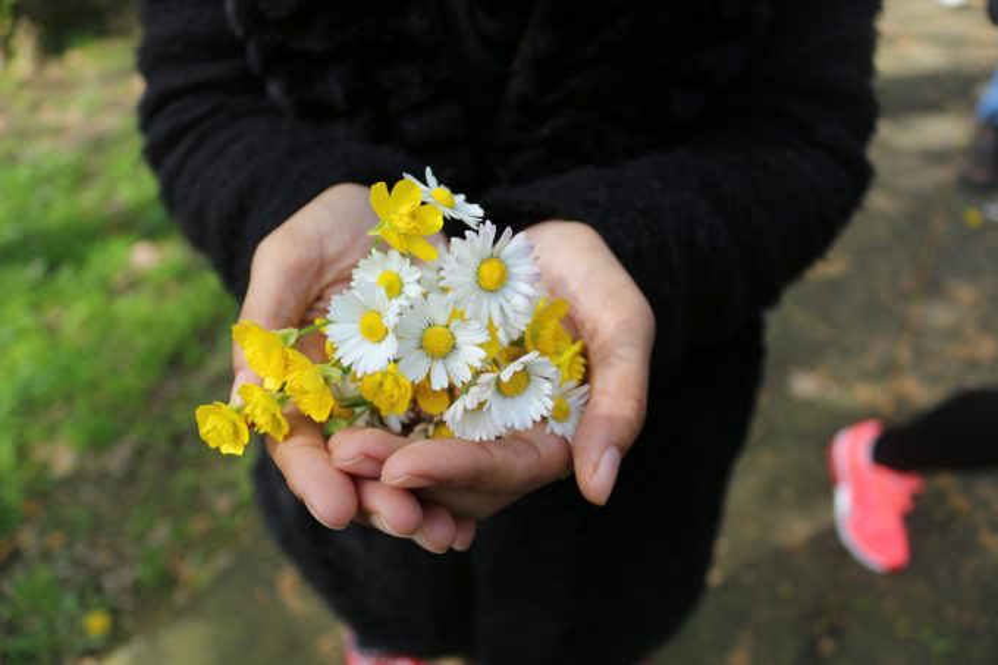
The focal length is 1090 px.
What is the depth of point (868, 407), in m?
1.600
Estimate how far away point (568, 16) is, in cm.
74.7
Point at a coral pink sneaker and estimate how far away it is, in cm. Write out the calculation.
Position in the image: (871, 499)
Opposite edges: (851, 424), (888, 571)
Span in the image = sqrt((888 - 851)**2 + (571 - 424)**2) = 152 px
Actual span ~ 19.0 cm
Distance from the camera = focal length * actual span / span in the image = 1090 * 19.0 / 152 = 136.2 cm
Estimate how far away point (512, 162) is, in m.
0.811
